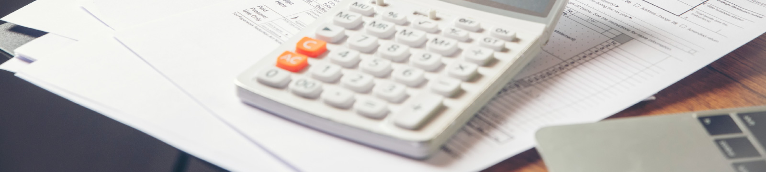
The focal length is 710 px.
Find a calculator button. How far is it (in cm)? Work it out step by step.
Pixel: (418, 111)
Opposite edges: (396, 125), (440, 95)
Apparent size = sqrt((440 - 396)**2 + (125 - 95)**2) = 53 px
Actual size ~ 3.2 cm
Depth = focal length * actual size / apparent size = 710 * 3.2 / 53 = 42.9 cm
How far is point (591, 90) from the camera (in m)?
0.492
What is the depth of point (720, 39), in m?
0.563
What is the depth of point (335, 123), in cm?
43.4
